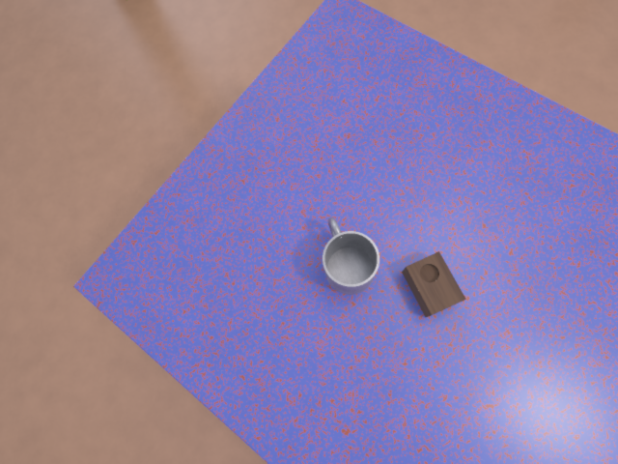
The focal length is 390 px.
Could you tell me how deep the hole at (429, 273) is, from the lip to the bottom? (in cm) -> 0.8cm
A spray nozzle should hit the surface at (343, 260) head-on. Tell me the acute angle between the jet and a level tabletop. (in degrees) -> 90 degrees
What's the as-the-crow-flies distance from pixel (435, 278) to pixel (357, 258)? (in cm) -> 11.7cm
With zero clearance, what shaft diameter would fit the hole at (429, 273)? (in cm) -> 2.6cm
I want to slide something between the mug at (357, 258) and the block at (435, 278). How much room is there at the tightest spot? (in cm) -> 4.0cm
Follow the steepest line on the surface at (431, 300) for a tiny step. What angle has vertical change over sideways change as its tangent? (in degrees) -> 1 degree
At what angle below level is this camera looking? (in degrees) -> 73 degrees
